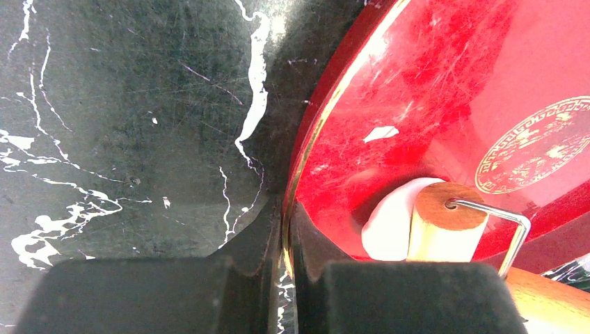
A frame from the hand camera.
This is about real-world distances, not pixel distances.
Query: What's the spatial distance between point column 398, row 246 and point column 527, row 133? A rough figure will do. Reply in plain English.
Result: Point column 398, row 246 and point column 527, row 133 sit about 3 in from each other.
Query: distance camera point column 527, row 133
A rough figure will do. Reply in plain English.
Result: The estimated depth of point column 527, row 133 from the camera is 6 in.
Query: What depth does the camera see point column 398, row 246 at? A rough figure will do. Reply in plain English.
Result: The camera is separated from point column 398, row 246 by 6 in.
Query: Point column 257, row 220 from point column 62, row 151, distance? A rough figure will do. Reply in plain English.
Result: A string stretched from point column 257, row 220 to point column 62, row 151 would measure 3 in.
Query: Has point column 257, row 220 got more than 2.8 in of space between it and the camera? True or false?
Result: true
Query: Estimate how far from the lens point column 275, row 85 is. A rough figure will do. Reply in plain English.
Result: The depth of point column 275, row 85 is 4 in.
